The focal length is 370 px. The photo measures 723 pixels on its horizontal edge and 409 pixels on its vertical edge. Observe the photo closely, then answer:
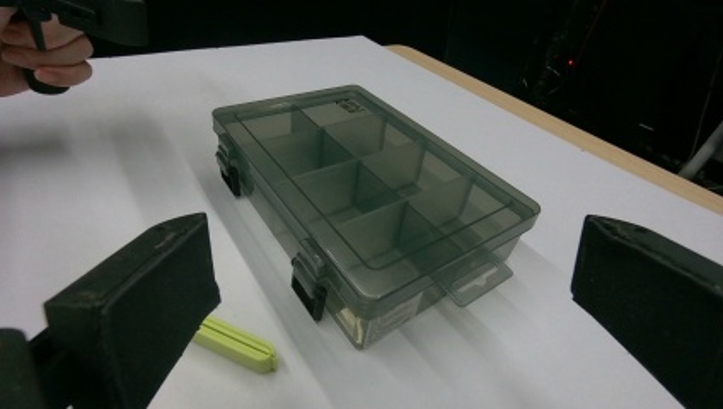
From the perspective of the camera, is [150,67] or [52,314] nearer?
[52,314]

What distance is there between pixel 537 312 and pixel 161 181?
0.891ft

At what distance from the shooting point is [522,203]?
0.227 metres

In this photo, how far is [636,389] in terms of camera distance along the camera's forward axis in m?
0.188

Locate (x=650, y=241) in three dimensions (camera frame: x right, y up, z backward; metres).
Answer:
(0.057, -0.007, -0.072)

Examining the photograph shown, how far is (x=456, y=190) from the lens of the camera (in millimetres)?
247

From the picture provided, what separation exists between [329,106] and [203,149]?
0.370 ft

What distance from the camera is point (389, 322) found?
0.614 ft

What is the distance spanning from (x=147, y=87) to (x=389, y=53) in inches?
13.36

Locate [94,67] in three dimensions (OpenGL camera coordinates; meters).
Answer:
(-0.300, 0.154, -0.415)

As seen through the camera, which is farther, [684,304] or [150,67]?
[150,67]

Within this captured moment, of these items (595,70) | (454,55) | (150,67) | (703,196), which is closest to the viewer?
(703,196)

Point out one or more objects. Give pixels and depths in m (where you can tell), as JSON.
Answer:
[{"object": "stick", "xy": [237, 341], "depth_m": 0.172}, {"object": "box", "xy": [375, 205]}]

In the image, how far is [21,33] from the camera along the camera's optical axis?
22.2cm

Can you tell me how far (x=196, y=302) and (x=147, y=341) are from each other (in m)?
0.016

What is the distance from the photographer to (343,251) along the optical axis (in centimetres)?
17.8

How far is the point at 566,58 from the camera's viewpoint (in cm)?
174.7

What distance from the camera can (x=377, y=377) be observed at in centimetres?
17.8
